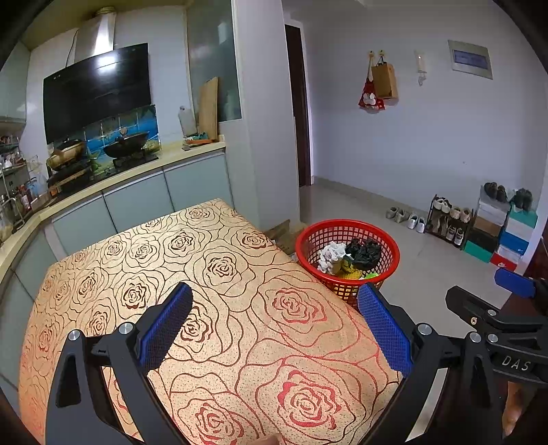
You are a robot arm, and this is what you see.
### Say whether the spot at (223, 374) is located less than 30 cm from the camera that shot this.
Yes.

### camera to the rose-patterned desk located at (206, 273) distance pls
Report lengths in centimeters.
34.9

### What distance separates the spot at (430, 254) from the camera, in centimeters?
124.3

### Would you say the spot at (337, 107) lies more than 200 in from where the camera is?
No.

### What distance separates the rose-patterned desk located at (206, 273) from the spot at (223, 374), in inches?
7.4

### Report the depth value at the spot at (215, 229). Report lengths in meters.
0.481

